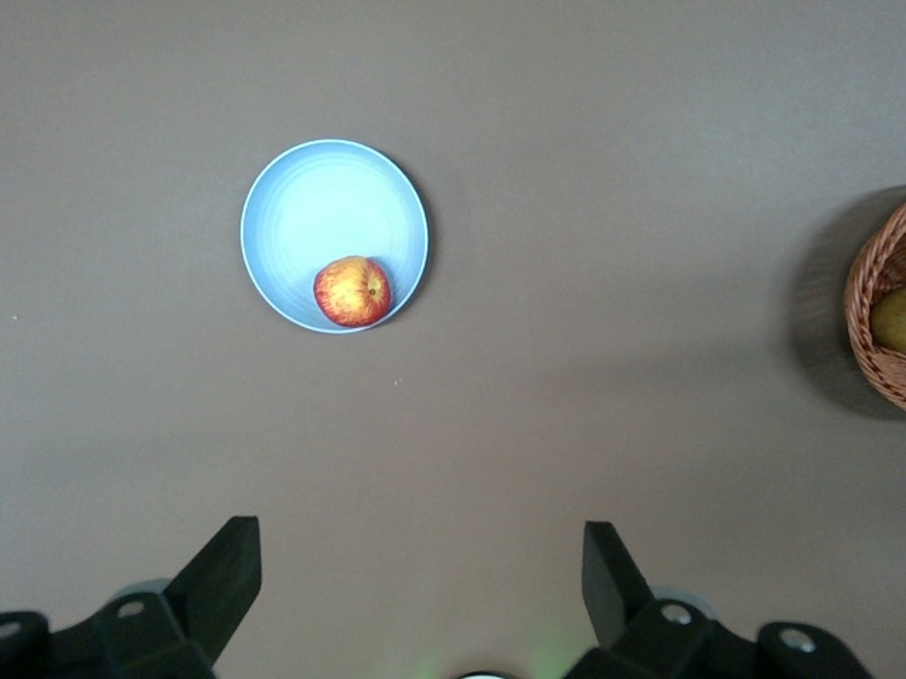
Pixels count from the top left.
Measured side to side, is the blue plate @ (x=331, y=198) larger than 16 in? No.
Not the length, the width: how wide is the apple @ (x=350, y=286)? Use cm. 7.3
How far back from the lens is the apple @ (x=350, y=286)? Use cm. 53.7
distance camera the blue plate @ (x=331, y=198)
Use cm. 58.1
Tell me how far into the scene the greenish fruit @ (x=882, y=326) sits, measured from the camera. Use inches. 20.7
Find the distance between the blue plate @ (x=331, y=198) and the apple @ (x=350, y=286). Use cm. 11.2
